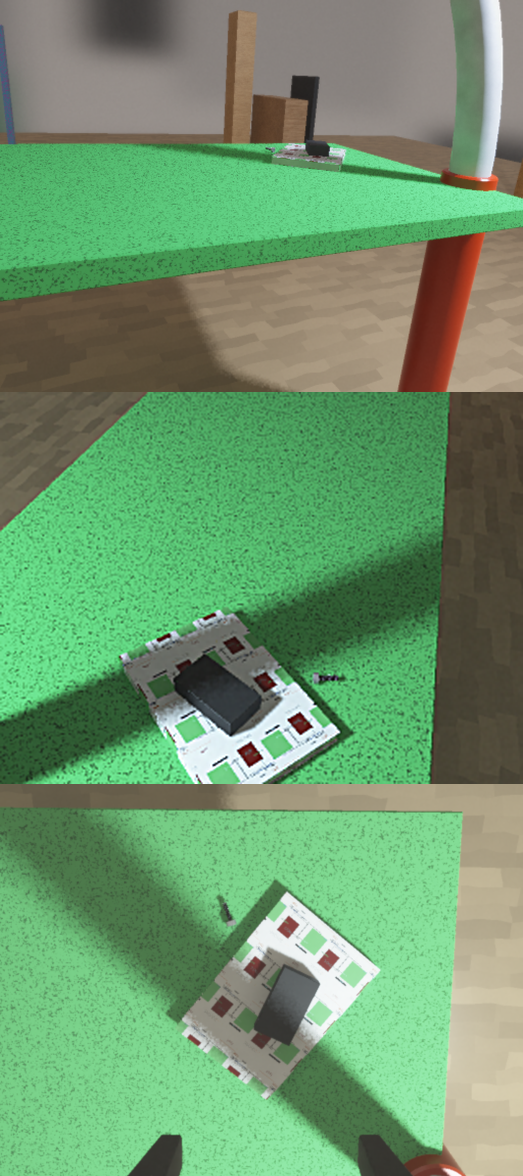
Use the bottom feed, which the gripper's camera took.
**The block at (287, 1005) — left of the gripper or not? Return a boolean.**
False

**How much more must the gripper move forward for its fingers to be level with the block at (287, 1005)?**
28.6 cm

